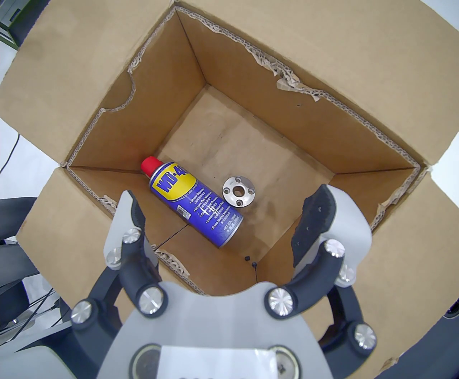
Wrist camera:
Where would you grab the brown cardboard box seen at (105, 87), its left or right side, to pull it out toward the nearest side edge of the image?
Answer:
left
If a divider is placed between the red cap seen at (150, 163) and the round metal flange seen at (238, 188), on which side of it in the image does the round metal flange end up, right or left?
Answer:
right
Shifting the round metal flange which way, left or right in the camera view, would widen the horizontal gap between it and the red cap seen at (150, 163)?
Answer:
right
With pixel columns counted from the left edge, is the centre column minus the brown cardboard box seen at (105, 87)'s column negative or positive?
Answer:
positive
